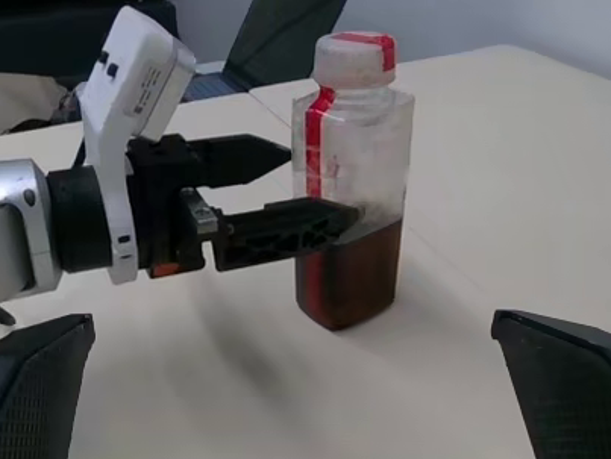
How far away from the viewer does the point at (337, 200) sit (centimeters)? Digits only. 31.4
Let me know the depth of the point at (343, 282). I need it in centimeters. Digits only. 33.9
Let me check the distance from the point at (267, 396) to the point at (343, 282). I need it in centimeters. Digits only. 7.6
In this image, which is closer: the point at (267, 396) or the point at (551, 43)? point at (267, 396)
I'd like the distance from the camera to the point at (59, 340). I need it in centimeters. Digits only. 8.3
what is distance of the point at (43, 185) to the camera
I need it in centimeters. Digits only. 24.8
